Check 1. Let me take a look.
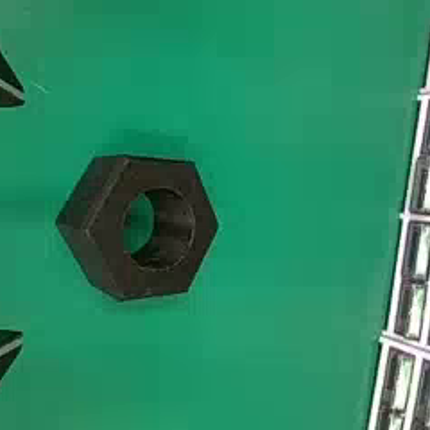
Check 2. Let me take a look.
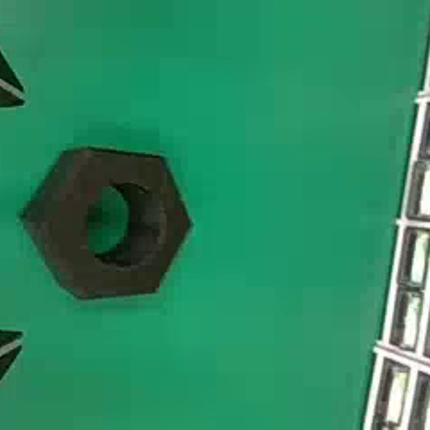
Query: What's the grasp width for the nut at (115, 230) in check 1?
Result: 99 millimeters.
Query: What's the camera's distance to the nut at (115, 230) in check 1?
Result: 220 millimeters.
